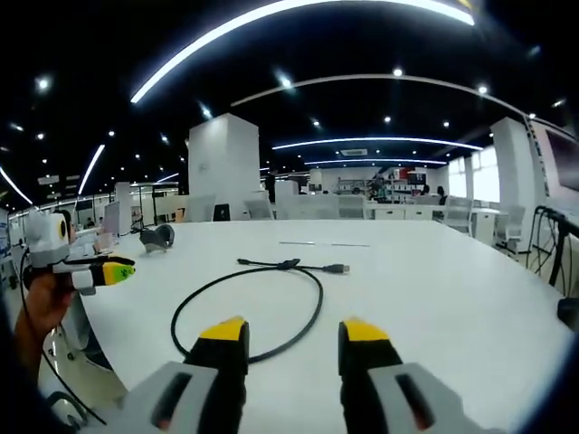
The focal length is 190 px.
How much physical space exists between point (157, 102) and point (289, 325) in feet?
12.138

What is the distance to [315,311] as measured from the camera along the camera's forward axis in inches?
8.94

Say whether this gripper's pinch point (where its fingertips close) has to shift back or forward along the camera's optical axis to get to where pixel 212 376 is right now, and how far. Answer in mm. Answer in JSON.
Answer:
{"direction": "back", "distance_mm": 73}

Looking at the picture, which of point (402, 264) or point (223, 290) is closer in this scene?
point (223, 290)

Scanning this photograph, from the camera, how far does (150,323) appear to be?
0.190 meters

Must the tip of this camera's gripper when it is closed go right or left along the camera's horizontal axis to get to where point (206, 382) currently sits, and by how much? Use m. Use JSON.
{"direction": "left", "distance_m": 0.043}

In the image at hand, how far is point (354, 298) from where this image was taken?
261mm

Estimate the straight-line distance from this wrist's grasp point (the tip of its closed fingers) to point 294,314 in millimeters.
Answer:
120

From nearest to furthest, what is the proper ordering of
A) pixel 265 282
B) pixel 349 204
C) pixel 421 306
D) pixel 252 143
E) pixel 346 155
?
pixel 421 306
pixel 265 282
pixel 349 204
pixel 252 143
pixel 346 155

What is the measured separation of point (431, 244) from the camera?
19.13 inches

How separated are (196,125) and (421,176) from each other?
5.715 m

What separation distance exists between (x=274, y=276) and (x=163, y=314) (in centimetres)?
22.1

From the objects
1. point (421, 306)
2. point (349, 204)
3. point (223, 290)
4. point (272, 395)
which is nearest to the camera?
point (272, 395)

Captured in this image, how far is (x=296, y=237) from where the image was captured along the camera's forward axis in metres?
0.725

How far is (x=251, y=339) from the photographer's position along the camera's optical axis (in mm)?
186

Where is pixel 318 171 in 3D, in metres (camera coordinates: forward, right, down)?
(5.785, 0.877, -1.910)

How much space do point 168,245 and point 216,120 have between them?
122.04 inches

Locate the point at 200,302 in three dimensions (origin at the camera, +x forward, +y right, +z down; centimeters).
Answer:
(26.4, -14.3, 11.2)

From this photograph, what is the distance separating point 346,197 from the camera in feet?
7.486

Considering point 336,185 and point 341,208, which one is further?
point 336,185

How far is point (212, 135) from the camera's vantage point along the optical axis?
2.897 m

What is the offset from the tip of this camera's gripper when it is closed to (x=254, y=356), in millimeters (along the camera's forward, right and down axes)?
(27, -47, 66)

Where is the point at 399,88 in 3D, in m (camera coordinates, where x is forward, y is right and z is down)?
(2.291, 1.952, -2.594)

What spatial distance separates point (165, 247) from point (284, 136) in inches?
204.12

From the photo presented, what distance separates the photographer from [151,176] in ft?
17.468

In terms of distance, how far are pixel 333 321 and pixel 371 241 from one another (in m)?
0.428

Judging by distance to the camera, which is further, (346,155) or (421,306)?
(346,155)
